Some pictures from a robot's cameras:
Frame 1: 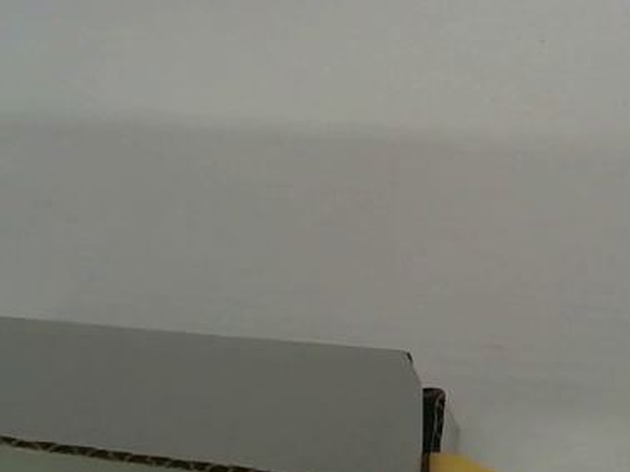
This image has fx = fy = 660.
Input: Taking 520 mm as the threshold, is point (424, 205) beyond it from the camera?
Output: No.
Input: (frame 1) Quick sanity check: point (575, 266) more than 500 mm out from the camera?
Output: No.
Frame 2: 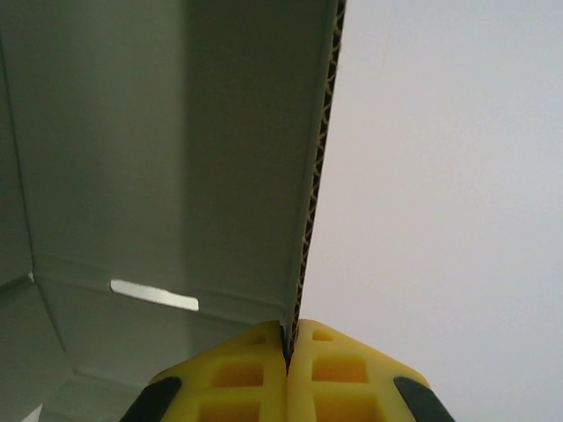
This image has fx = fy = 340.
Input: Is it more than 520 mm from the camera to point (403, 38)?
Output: No.
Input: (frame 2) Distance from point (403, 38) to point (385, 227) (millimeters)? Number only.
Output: 216
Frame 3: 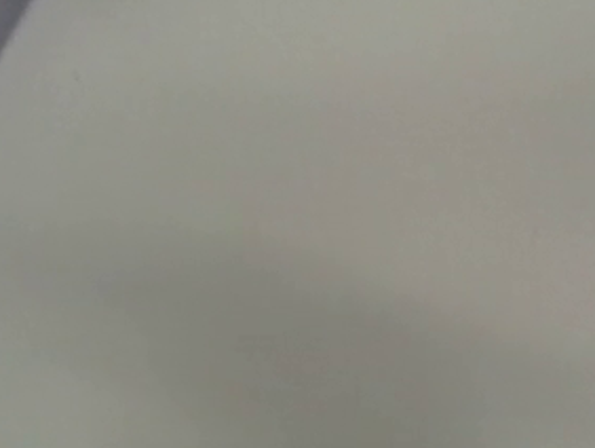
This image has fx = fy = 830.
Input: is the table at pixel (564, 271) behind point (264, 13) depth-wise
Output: No.
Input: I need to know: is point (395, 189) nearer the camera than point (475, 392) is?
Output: No.
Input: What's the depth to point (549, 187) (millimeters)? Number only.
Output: 419
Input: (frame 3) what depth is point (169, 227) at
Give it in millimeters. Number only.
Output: 582
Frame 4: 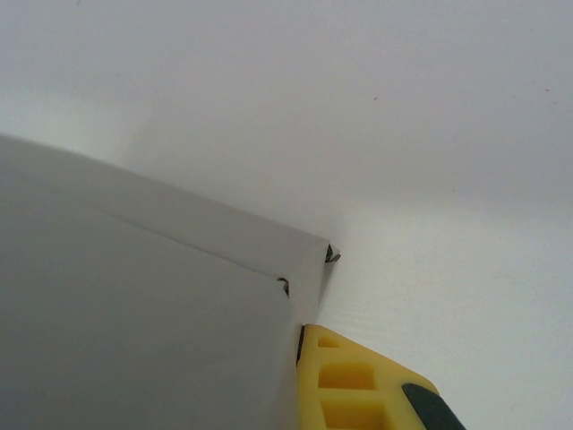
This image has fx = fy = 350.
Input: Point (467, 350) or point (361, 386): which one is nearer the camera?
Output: point (361, 386)
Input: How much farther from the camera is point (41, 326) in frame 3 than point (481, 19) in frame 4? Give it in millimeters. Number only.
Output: 399
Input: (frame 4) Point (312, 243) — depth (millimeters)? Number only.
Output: 210
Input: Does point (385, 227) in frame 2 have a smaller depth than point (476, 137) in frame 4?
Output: No.
